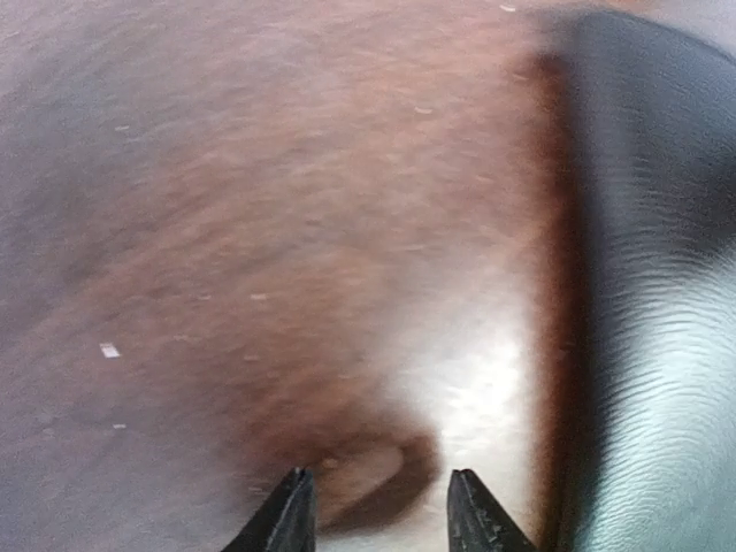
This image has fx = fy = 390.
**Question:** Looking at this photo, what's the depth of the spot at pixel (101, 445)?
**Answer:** 9 cm

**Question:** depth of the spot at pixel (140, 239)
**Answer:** 9 cm

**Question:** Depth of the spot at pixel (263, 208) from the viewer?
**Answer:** 9 cm

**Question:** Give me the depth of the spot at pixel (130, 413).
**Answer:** 9 cm

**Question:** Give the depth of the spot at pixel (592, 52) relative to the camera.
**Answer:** 11 cm

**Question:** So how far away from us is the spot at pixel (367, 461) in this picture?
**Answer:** 10 cm

